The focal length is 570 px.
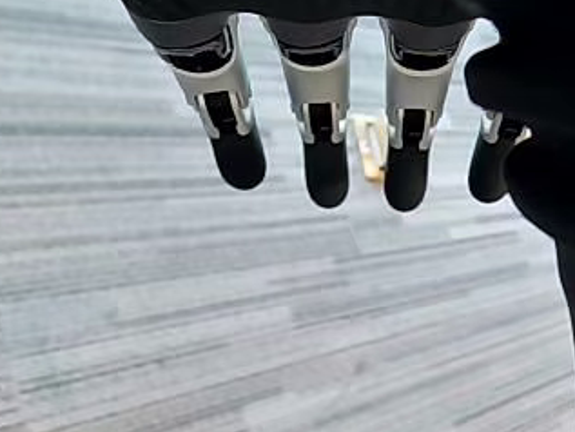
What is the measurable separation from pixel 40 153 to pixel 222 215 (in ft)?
0.670

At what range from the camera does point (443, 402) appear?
0.789m

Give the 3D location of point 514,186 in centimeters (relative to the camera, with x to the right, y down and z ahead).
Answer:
(2.7, -0.4, 6.7)

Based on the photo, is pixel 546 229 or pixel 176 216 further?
pixel 176 216

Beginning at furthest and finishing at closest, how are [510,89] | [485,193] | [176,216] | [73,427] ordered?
[176,216], [73,427], [485,193], [510,89]

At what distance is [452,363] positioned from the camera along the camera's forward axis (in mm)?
824

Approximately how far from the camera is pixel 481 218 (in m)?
0.978

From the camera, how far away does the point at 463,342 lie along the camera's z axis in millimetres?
851

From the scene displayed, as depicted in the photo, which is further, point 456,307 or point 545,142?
point 456,307

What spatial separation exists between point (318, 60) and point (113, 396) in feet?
1.756

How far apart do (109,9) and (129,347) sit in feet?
1.395

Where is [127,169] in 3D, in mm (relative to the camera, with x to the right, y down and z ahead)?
(-183, -49, 712)

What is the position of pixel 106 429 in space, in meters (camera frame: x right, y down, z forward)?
(-0.184, 0.218, 0.579)

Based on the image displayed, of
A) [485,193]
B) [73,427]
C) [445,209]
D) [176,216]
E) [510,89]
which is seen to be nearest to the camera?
[510,89]

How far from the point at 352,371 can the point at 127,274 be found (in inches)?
12.11

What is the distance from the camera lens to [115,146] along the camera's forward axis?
71.8cm

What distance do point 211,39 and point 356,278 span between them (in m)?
0.686

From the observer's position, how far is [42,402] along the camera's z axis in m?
0.569

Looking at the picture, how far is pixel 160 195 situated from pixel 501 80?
2.225 feet

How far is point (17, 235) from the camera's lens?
0.629 m

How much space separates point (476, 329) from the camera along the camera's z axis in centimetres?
87.3

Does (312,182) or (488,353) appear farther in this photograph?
(488,353)

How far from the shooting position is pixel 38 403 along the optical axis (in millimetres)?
566
